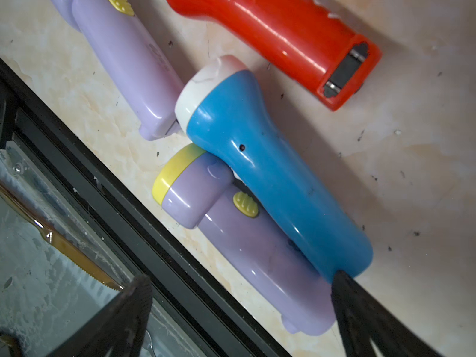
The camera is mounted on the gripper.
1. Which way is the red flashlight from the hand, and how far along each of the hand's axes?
25 millimeters to the right; 96 millimeters up; 36 millimeters forward.
